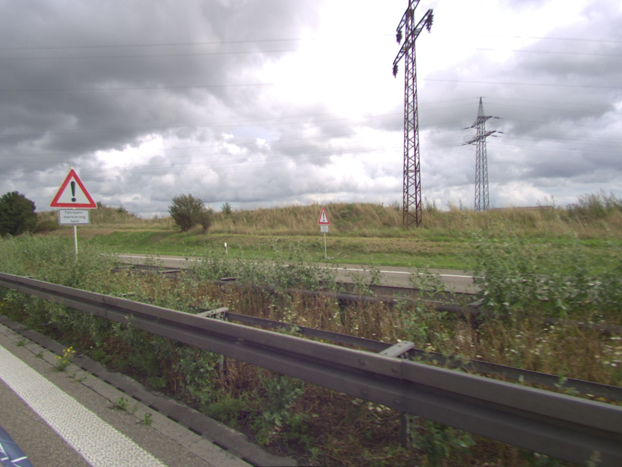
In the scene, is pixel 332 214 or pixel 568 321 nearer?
pixel 568 321

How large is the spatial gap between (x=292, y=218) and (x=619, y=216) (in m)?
22.5

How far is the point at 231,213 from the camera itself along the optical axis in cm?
4398

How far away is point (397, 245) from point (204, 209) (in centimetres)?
2210

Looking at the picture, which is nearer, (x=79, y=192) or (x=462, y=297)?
(x=462, y=297)

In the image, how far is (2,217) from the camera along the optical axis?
75414 mm

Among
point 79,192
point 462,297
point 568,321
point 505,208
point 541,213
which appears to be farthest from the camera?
point 505,208

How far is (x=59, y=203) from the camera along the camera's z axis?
9.74 meters

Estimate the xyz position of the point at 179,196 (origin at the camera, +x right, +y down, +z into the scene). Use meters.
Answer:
(-12.09, -3.28, 35.29)

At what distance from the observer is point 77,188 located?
10.1 metres

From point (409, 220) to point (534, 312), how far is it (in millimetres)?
25576

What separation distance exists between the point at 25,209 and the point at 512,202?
8864 centimetres

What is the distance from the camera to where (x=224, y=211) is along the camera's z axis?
43.6m

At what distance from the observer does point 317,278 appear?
5292 mm

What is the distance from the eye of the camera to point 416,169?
26600 mm

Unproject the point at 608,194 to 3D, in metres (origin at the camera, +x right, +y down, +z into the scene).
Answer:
(16.21, -2.04, 21.78)

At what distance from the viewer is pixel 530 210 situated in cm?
2469

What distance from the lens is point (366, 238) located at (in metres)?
24.6

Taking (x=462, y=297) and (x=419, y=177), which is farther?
(x=419, y=177)

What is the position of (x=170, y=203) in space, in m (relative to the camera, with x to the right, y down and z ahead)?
(-13.33, -2.74, 36.36)

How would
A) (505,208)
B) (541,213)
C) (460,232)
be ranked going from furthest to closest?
(505,208)
(541,213)
(460,232)

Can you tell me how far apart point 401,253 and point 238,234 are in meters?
16.0

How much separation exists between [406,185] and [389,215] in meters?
5.07
